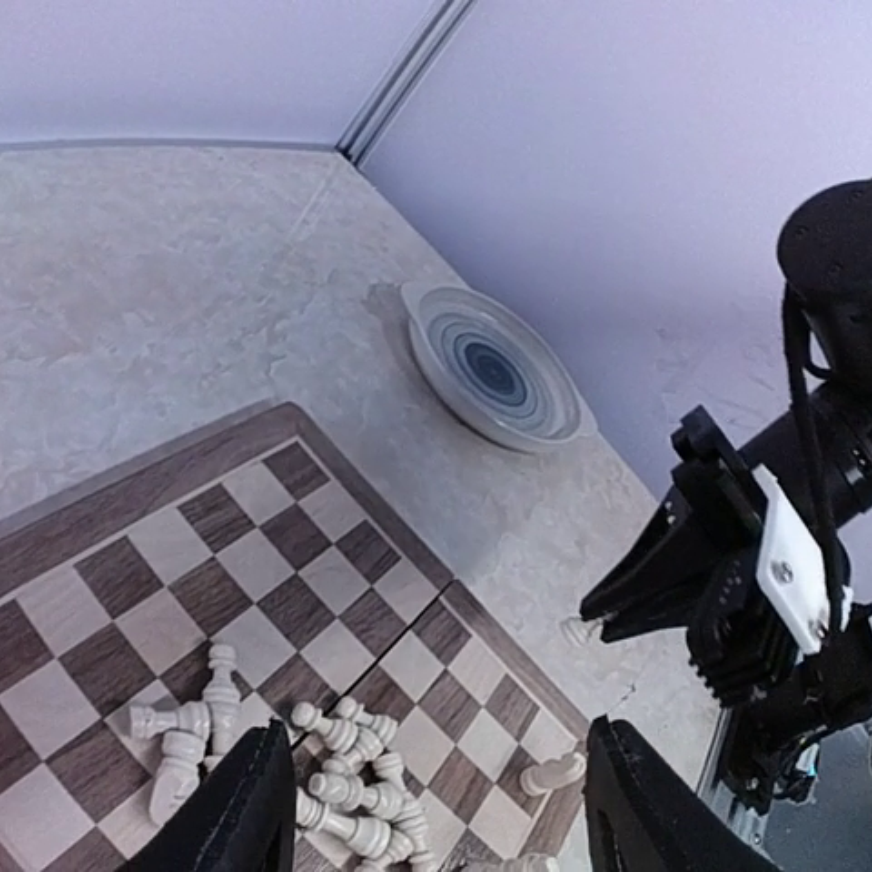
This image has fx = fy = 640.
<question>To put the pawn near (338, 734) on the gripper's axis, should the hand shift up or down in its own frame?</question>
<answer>down</answer>
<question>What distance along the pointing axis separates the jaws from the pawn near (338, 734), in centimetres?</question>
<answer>10.7 cm</answer>
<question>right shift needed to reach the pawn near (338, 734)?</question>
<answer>no</answer>
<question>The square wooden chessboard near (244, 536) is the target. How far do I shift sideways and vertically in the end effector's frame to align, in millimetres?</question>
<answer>left 91 mm; down 89 mm</answer>
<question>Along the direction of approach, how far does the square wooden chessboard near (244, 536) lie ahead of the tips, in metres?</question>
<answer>0.188 m</answer>
